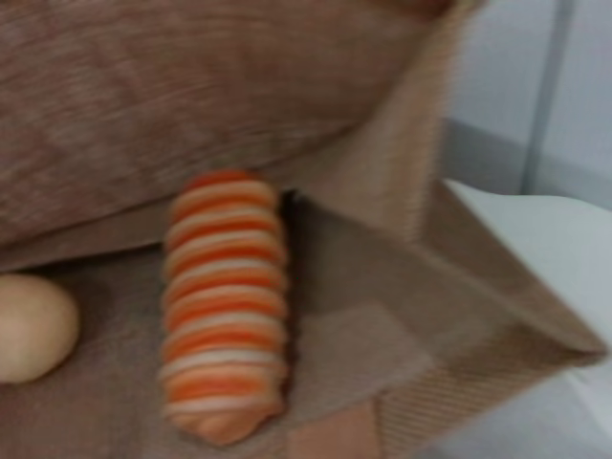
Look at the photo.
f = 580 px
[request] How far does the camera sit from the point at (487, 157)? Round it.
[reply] 40 centimeters.
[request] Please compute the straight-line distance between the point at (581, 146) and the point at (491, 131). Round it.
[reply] 6 centimeters.
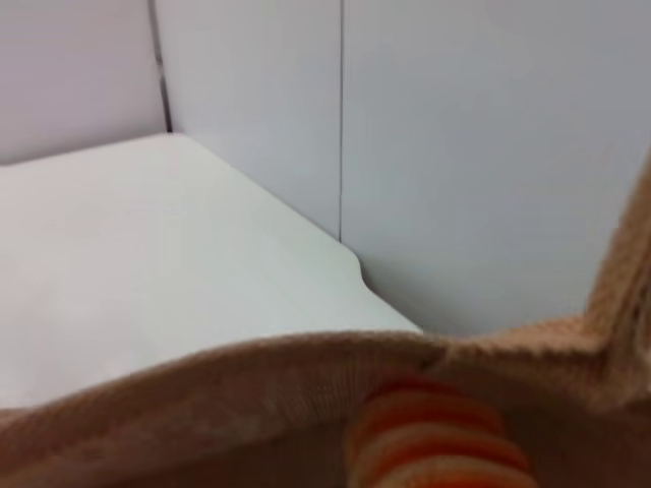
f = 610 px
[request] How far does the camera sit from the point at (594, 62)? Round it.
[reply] 31 centimeters.
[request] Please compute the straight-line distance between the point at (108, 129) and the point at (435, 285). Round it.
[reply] 54 centimeters.
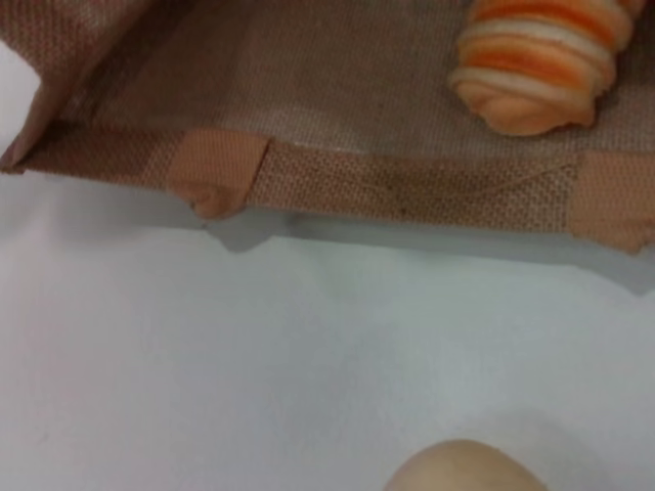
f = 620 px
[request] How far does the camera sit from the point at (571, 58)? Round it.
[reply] 23 centimeters.
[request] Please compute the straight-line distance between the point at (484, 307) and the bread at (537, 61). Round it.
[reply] 10 centimeters.
